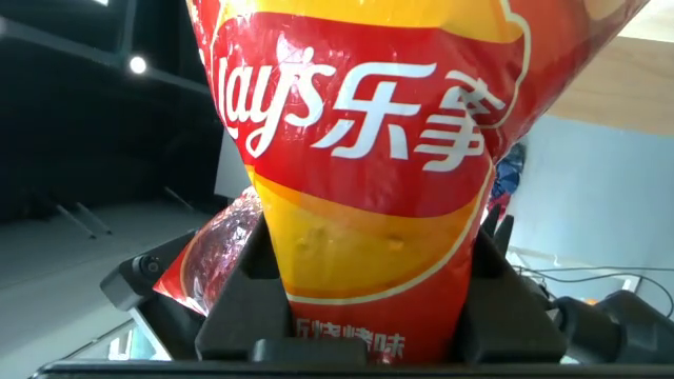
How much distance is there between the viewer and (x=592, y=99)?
3.449 ft

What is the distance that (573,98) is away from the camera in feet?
3.49

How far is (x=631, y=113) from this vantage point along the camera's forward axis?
1.03 m

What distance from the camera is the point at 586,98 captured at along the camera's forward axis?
105.6 centimetres

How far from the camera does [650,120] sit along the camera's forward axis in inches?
40.24
